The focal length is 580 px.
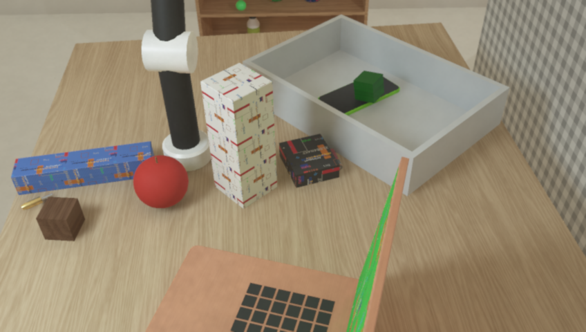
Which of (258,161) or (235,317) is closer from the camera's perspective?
(235,317)

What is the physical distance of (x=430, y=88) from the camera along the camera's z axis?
1.077 metres

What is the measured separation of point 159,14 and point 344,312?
18.14 inches

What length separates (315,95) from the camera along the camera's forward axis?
1.081m

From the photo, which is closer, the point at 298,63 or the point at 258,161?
the point at 258,161

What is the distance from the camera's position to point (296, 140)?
3.080 ft

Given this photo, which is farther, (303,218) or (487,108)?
(487,108)

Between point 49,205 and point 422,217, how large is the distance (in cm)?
53.1

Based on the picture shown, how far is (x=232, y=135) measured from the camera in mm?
777

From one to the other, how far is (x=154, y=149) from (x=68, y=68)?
345 millimetres

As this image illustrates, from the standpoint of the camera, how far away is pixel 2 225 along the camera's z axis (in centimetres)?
209.6

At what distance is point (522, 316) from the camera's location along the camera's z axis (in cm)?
71.2

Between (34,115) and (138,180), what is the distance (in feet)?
6.690

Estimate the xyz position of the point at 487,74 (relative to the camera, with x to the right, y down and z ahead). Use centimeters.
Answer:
(44.3, -20.9, 132.0)

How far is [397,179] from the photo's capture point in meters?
0.574

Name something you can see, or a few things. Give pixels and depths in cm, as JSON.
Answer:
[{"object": "box", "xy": [241, 133], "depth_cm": 77.5}, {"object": "block", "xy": [61, 218], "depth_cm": 79.0}]

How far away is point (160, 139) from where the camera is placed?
99.1 centimetres

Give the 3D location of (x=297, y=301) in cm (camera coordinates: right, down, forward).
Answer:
(0.6, 16.8, 71.7)
